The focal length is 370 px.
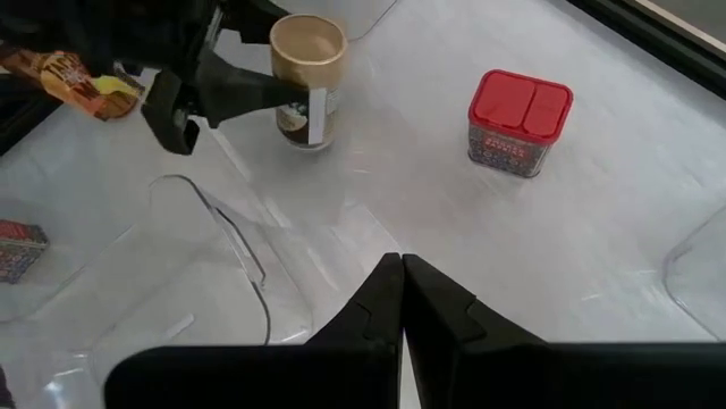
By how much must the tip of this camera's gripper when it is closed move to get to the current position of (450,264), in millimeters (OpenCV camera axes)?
(62, 33, 218)

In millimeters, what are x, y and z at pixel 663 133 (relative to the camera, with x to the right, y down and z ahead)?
(252, -62, 313)

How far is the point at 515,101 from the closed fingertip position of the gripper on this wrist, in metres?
0.207

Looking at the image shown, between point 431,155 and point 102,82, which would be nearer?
point 431,155

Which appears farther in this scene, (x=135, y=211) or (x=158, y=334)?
(x=135, y=211)

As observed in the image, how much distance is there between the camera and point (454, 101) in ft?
1.207

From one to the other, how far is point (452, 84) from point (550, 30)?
0.109 meters

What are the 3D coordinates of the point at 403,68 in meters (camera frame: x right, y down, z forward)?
(0.036, -0.147, 0.392)

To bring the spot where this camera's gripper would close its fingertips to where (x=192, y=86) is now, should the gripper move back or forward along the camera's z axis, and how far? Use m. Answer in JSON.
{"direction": "forward", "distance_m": 0.133}

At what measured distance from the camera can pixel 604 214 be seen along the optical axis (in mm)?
308

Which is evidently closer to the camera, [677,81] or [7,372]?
[677,81]

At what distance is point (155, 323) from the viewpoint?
0.382 meters

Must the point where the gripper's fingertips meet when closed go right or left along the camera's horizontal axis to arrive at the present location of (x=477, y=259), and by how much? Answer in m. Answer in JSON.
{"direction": "right", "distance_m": 0.084}

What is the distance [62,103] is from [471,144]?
1.842ft

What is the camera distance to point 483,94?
10.77 inches

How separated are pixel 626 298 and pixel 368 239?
218 millimetres

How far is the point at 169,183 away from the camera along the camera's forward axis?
1.399 ft

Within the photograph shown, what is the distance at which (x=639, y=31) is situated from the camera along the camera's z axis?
12.87 inches

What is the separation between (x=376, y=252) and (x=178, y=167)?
261 mm

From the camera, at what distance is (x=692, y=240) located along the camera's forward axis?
0.940ft

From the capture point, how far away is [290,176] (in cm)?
39.1

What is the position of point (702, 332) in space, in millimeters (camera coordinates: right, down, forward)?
(247, 93, 270)

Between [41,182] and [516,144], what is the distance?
0.580 metres

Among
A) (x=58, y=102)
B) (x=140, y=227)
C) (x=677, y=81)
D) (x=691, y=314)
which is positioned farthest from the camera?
(x=58, y=102)

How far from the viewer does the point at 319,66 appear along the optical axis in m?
0.266

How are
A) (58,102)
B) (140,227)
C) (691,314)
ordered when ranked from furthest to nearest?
1. (58,102)
2. (140,227)
3. (691,314)

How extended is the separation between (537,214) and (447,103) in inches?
5.42
